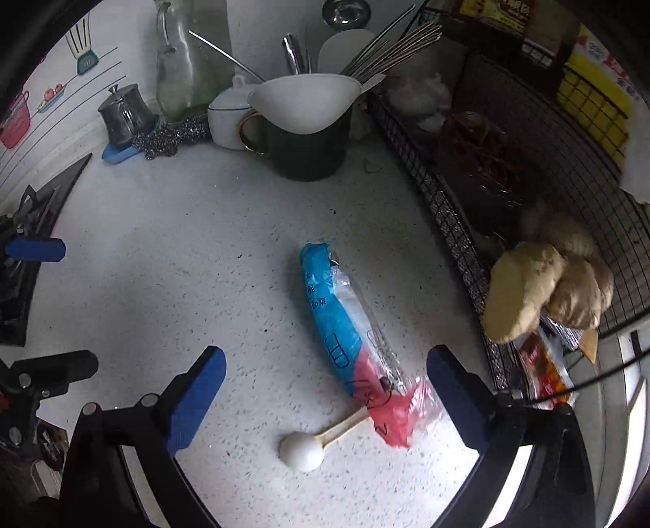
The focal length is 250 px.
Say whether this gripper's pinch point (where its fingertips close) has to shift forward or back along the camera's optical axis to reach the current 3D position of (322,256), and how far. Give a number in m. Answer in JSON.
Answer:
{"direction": "forward", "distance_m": 0.025}

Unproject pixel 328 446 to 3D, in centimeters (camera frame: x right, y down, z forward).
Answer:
(0.0, 11.1, 13.4)

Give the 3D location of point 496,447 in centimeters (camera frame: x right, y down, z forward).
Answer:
(4.9, 5.0, 4.6)

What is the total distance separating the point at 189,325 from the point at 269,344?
6.7 centimetres

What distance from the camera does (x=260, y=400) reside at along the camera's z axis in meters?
0.147

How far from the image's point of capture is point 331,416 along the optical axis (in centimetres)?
14.4

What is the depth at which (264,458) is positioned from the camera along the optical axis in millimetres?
128

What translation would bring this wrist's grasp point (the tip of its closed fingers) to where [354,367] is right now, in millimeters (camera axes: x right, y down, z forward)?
(13, 15, 3)

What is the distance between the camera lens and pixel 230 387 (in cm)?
14.9

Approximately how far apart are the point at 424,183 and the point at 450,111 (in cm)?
10.8

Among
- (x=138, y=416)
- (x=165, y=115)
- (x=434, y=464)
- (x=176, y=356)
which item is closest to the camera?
(x=138, y=416)

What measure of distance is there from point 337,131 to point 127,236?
249 mm

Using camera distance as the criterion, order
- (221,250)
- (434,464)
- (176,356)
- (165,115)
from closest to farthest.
(434,464) → (176,356) → (221,250) → (165,115)

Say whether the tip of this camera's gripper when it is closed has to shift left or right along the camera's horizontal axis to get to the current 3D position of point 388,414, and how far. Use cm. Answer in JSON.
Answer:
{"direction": "right", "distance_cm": 3.3}

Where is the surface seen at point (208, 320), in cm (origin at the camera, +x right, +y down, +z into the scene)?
(-9.1, 3.3, 17.0)

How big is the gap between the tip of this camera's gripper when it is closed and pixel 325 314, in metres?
0.019

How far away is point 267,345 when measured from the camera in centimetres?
16.5

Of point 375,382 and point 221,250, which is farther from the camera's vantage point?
point 221,250

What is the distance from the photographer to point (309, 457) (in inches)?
4.98

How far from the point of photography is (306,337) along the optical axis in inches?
6.62

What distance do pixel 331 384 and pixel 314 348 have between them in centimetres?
2.8

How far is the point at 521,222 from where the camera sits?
6.14 inches

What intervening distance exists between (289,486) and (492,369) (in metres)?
0.175

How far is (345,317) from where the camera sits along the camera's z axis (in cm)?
13.9

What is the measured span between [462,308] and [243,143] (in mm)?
280

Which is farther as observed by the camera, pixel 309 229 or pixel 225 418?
pixel 309 229
